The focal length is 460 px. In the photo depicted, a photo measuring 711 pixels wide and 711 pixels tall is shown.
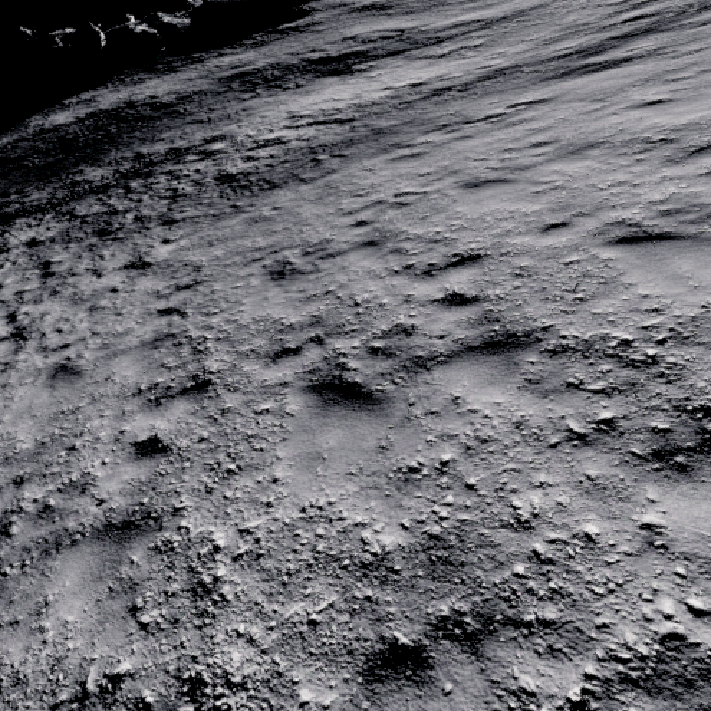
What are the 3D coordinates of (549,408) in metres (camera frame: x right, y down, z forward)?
(1.67, 0.46, 3.85)

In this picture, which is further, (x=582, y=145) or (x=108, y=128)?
(x=108, y=128)

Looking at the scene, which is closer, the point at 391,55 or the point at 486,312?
the point at 486,312

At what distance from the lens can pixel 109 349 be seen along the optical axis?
8430mm

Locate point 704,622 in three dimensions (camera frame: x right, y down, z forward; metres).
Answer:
(1.87, 1.43, 2.31)

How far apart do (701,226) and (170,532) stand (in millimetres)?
6610

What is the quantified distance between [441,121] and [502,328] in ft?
38.1

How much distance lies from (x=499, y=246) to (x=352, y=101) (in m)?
18.1

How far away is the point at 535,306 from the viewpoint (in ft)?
16.7

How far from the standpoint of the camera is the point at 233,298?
27.5 ft

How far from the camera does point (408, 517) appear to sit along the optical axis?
3.48 meters

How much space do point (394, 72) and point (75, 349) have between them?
2269cm

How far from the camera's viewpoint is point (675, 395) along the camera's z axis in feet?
11.5

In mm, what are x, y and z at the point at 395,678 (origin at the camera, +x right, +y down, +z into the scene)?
(242, 1920, 2636)

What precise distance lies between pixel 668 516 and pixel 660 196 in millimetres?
5055

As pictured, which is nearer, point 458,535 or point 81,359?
point 458,535

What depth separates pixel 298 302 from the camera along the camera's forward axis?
732 cm

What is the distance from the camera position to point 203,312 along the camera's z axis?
27.3 ft

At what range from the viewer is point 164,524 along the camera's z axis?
4.38 meters

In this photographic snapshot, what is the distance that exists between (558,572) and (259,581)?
2175 mm

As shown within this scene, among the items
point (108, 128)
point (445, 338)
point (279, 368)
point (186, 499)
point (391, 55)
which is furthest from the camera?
point (108, 128)

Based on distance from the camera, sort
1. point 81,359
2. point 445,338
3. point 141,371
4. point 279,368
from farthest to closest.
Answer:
point 81,359 → point 141,371 → point 279,368 → point 445,338

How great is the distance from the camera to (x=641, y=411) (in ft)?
11.5
